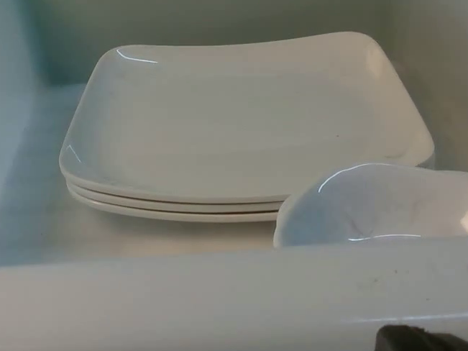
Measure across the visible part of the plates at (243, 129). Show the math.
True span ≈ 24.1 cm
Opposite edges: (64, 141), (422, 118)
Apparent span = √((422 − 64)² + (141 − 118)²) = 359 px
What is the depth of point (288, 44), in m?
0.554
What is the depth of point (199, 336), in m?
0.139
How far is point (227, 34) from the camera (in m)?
0.598
